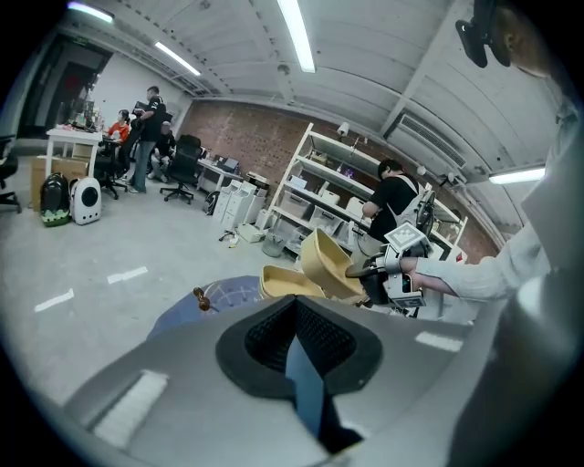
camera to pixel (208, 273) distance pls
107.4 centimetres
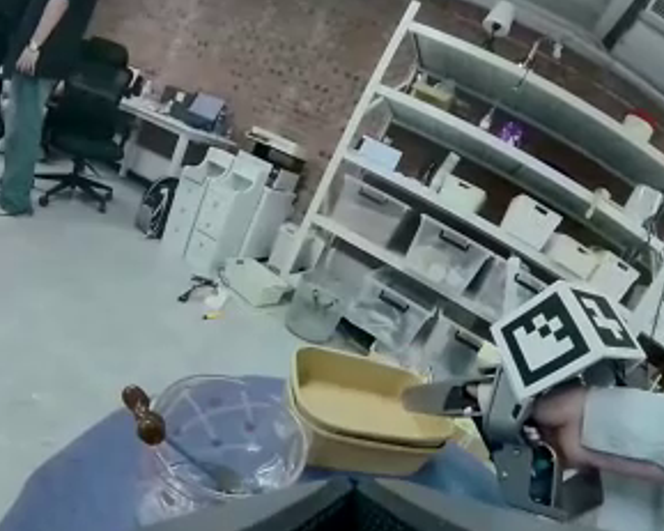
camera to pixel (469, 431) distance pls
142.6 centimetres
